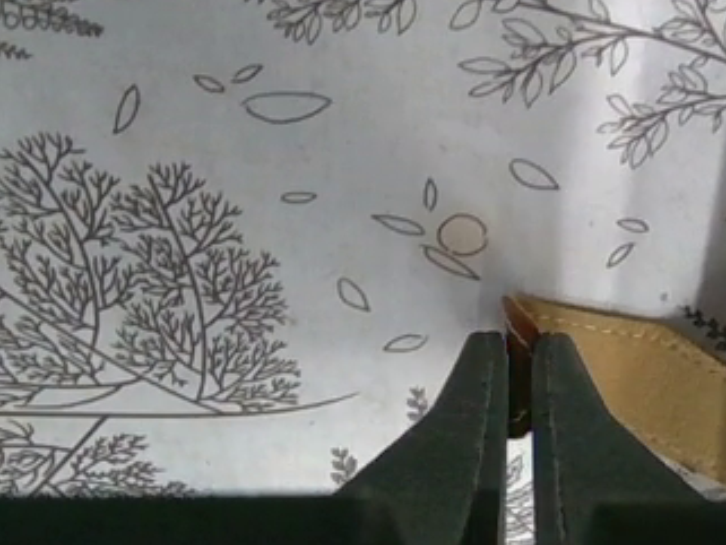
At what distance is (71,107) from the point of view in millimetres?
136

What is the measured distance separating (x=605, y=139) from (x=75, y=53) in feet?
0.235

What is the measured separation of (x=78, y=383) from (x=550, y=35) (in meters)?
0.091

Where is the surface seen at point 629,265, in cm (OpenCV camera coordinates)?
(4.2, -0.1, 14.7)

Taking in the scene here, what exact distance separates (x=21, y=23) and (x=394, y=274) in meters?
0.060

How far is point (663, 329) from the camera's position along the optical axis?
151 millimetres

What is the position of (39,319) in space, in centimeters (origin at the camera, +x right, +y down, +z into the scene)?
(-4.7, 0.7, 15.5)

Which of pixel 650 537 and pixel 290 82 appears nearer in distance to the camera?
pixel 650 537

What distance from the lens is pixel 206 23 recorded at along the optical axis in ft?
0.424

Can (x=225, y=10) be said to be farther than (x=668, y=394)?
No

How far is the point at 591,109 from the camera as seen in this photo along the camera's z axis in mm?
133

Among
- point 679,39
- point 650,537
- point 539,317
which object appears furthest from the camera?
point 539,317

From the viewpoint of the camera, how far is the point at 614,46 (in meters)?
0.128

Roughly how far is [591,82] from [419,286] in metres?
0.041

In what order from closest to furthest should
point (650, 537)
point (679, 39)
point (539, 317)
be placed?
point (650, 537) < point (679, 39) < point (539, 317)

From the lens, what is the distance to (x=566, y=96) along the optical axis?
13.2 cm

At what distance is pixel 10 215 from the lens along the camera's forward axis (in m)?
0.146

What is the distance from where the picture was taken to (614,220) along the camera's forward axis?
0.143 meters

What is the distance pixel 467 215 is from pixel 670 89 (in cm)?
3.5

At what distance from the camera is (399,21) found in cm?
12.8

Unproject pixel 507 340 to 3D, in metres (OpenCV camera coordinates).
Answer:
(0.021, 0.010, 0.141)

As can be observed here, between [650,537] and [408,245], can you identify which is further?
[408,245]
